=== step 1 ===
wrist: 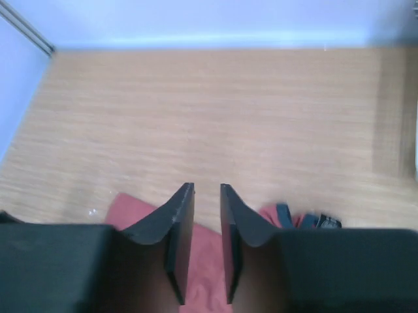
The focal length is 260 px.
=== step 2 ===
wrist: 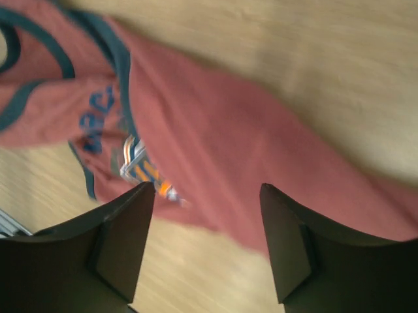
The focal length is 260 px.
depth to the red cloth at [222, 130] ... 22.0 centimetres
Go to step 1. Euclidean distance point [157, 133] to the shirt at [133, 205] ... 15.8 centimetres
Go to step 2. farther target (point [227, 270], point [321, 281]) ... point [227, 270]
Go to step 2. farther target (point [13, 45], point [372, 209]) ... point [13, 45]
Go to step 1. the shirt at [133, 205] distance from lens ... 51.0 centimetres
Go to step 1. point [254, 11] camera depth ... 54.2 centimetres
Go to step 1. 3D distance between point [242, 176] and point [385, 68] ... 33.3 centimetres
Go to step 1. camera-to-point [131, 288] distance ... 4.1 centimetres
